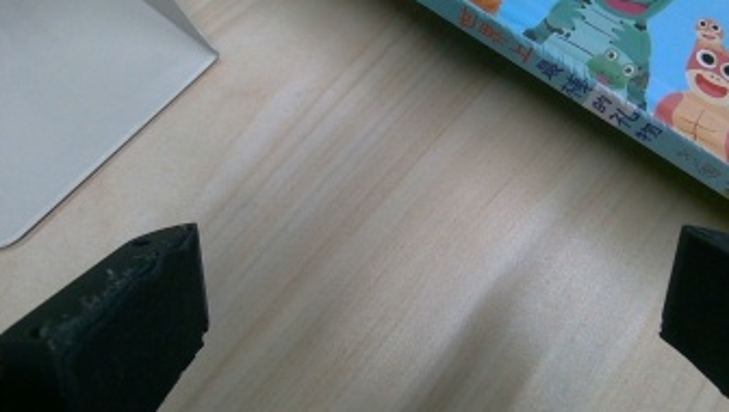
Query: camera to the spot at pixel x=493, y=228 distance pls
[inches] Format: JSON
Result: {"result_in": 5.5}
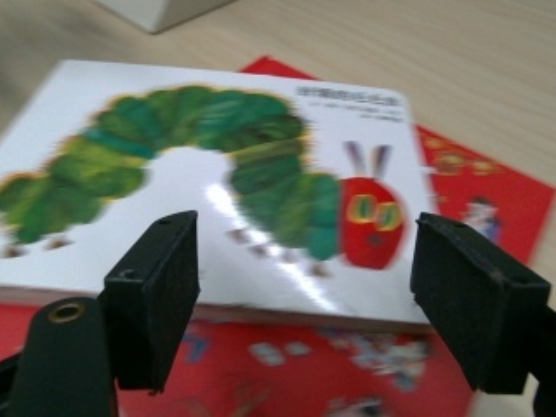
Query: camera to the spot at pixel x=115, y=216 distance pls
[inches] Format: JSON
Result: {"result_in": 5.3}
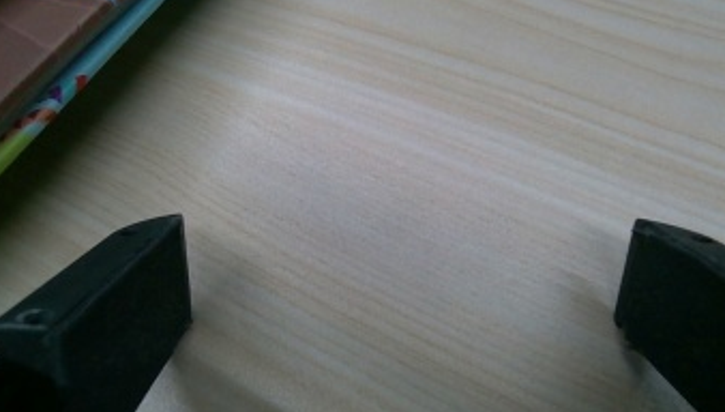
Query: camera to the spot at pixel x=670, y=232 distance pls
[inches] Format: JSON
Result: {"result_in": 3.0}
